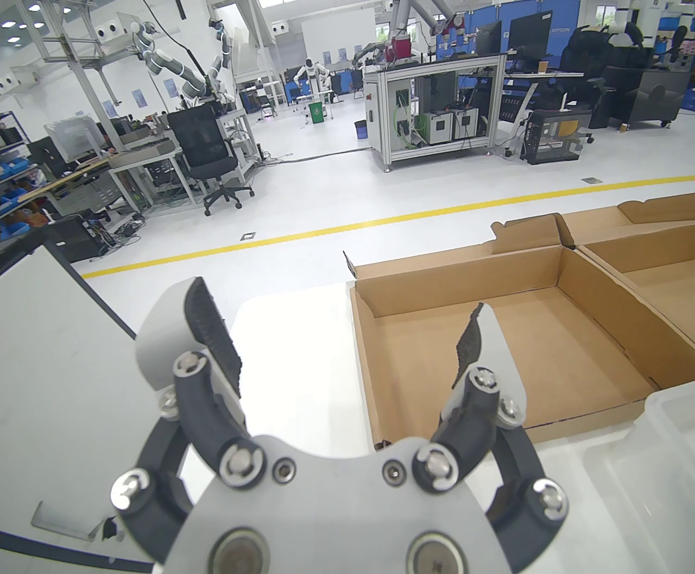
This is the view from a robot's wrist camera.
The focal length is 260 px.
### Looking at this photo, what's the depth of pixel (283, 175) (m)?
It's about 3.40 meters away.

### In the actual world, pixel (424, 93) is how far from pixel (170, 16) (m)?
About 3.45 meters, straight-line.

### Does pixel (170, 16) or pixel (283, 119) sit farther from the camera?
Pixel (283, 119) is the more distant one.

